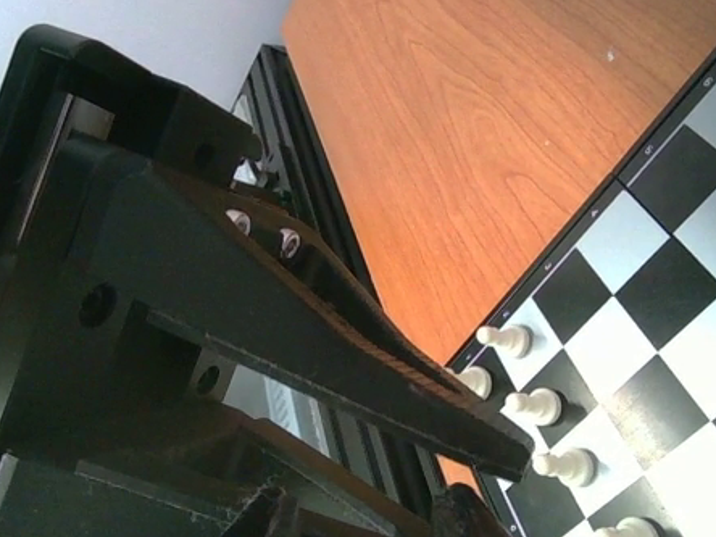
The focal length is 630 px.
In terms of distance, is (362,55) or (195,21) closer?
(362,55)

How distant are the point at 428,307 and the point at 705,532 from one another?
0.206 metres

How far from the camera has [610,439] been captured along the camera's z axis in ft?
0.791

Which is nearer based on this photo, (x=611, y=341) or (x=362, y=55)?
(x=611, y=341)

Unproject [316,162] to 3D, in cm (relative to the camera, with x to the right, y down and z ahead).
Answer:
(-3.7, -9.5, 57.0)

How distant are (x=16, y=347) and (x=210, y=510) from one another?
0.132 feet

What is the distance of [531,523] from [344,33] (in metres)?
0.454

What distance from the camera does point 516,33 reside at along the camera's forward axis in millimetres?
371

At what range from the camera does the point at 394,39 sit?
1.625ft

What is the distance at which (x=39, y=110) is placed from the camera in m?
0.108

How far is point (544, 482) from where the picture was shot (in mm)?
263

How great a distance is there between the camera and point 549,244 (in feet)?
0.963

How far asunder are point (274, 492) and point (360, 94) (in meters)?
0.472

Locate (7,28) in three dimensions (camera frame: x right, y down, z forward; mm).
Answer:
(-392, -268, 710)

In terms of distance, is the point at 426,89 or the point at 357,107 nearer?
the point at 426,89

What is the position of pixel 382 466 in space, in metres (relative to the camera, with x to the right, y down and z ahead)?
(0.016, 0.124, 0.389)

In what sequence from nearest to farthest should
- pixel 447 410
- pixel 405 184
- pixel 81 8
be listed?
pixel 447 410 < pixel 405 184 < pixel 81 8

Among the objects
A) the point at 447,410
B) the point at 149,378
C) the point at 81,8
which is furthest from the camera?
the point at 81,8

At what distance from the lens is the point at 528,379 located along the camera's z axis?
28.4 centimetres

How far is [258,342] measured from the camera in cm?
9.6

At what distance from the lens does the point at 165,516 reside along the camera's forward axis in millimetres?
97

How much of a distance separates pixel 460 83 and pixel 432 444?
34.7 cm

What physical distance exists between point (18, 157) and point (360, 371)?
0.225ft
